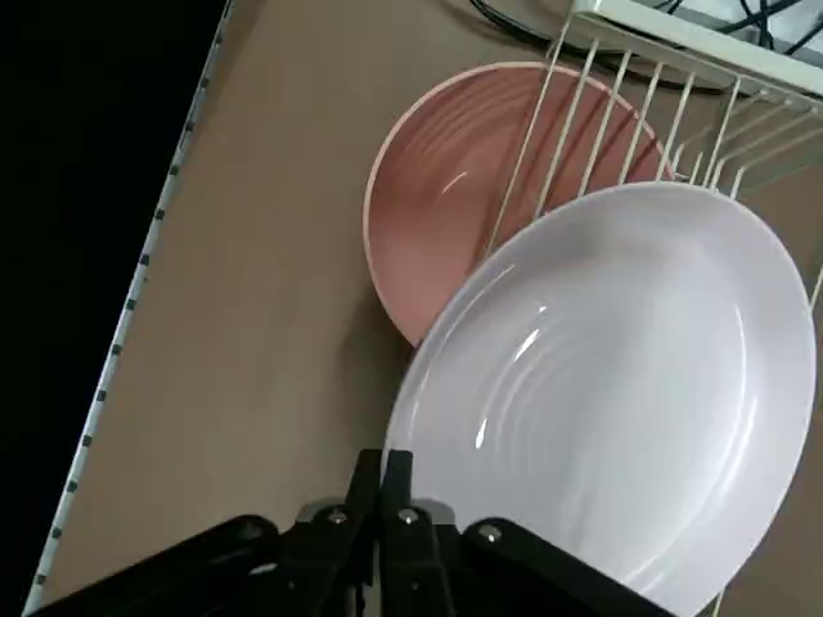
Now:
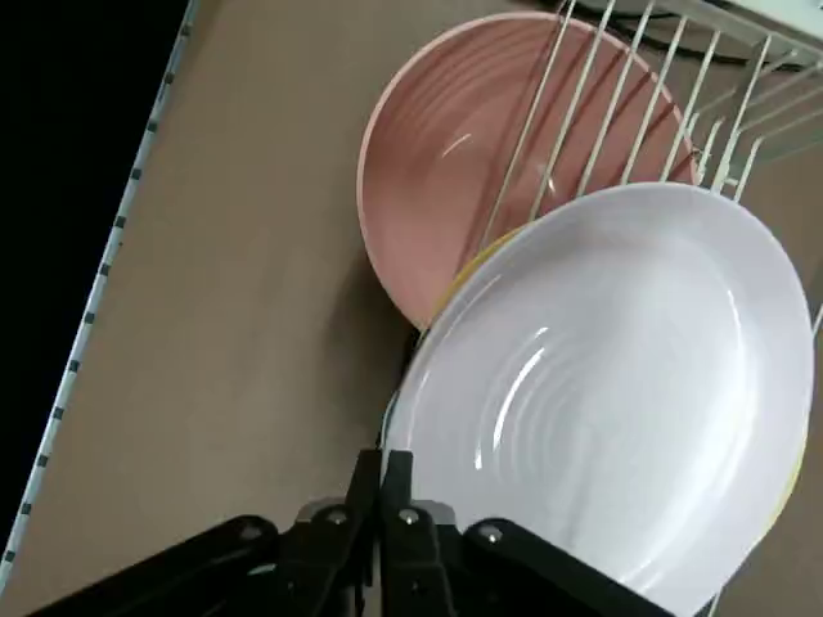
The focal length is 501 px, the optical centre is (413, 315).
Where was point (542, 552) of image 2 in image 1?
on the gripper
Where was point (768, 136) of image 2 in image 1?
[750, 165]
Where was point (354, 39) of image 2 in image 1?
[360, 85]
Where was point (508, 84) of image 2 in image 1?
[503, 124]
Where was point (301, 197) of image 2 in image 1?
[313, 230]
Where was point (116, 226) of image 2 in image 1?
[141, 260]
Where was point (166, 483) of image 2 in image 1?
[185, 504]
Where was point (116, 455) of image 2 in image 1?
[138, 477]
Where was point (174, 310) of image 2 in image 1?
[194, 338]
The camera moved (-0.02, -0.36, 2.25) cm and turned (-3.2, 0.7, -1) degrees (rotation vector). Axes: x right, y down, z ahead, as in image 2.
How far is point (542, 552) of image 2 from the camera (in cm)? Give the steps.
Match in image 1: it moves with the camera, so can't triangulate
Estimated depth ≈ 9.6 cm
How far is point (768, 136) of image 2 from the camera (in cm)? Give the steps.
Match in image 1: (750, 165)
Lens distortion: small
With the camera's turn undone = (750, 165) rotated by (3.2, -0.7, 1) degrees = (750, 141)
Parallax in x = 750 - 768 = -18 px
Pixels from centre = 750 - 413 = 337 px
Depth = (focal length · move right - pixels from centre · move ahead) / parallax = (501 · (-0.02) - 337 · 2.25) / (-18) = (-10.02 - 758.25) / (-18) = -768.27 / (-18) = 42.7 cm
